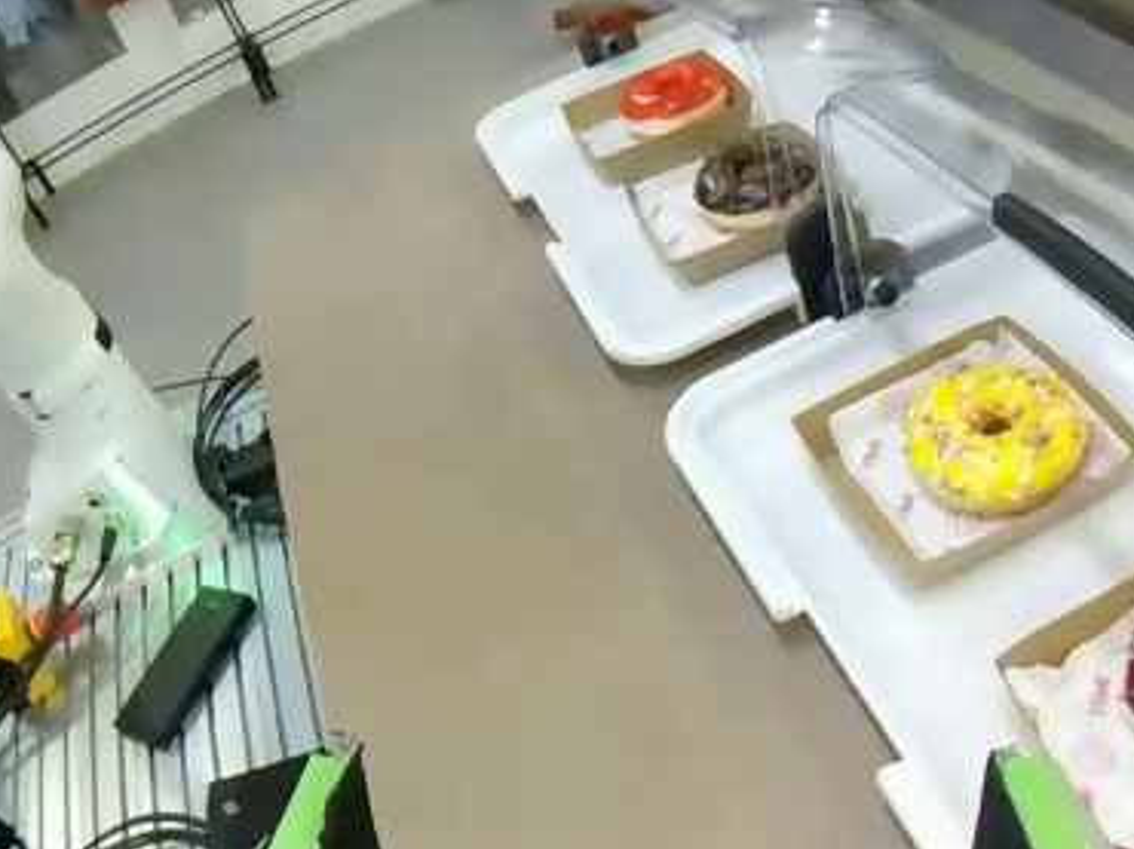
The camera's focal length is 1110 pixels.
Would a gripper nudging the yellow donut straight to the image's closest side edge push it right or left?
right
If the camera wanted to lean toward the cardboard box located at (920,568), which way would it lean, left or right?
right
